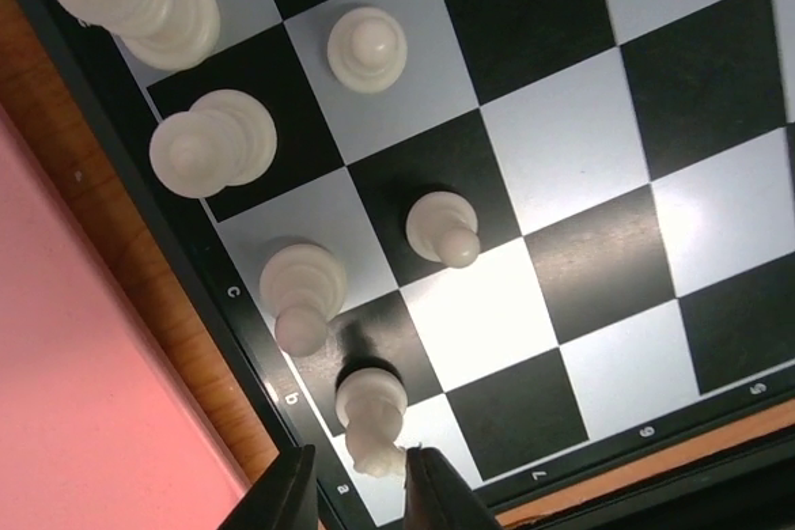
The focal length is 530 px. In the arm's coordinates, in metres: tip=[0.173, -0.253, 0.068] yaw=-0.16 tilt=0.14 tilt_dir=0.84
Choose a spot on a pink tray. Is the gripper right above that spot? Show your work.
Pink tray: pixel (82, 476)
Where the gripper would land: (357, 426)
Offset right in the picture ~ -0.079 m
Offset up in the picture ~ -0.039 m
Picture right, in the arm's axes = (cos(yaw), sin(yaw)) = (cos(-0.16), sin(-0.16)) = (0.987, -0.159)
Picture up, in the arm's axes = (-sin(yaw), cos(yaw)) = (0.159, 0.987)
Move = offset right * picture right + offset up * picture up = -0.079 * (0.987, -0.159) + (-0.039) * (0.159, 0.987) = (-0.084, -0.026) m
New position = tip + move = (0.173, -0.253) + (-0.084, -0.026) = (0.089, -0.279) m
Length of the move = sqrt((-0.084)**2 + (-0.026)**2) = 0.088 m
Lined up (within 0.02 m)? 0.088 >= 0.02, so no
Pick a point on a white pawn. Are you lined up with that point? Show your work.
White pawn: pixel (302, 284)
Where the gripper would land: (357, 426)
Offset right in the picture ~ -0.011 m
Offset up in the picture ~ 0.028 m
Picture right, in the arm's axes = (cos(yaw), sin(yaw)) = (cos(-0.16), sin(-0.16)) = (0.987, -0.159)
Picture up, in the arm's axes = (-sin(yaw), cos(yaw)) = (0.159, 0.987)
Move = offset right * picture right + offset up * picture up = -0.011 * (0.987, -0.159) + 0.028 * (0.159, 0.987) = (-0.006, 0.029) m
New position = tip + move = (0.173, -0.253) + (-0.006, 0.029) = (0.167, -0.224) m
Length of the move = sqrt((-0.006)**2 + 0.029**2) = 0.030 m
Lined up (within 0.02 m)? 0.030 >= 0.02, so no
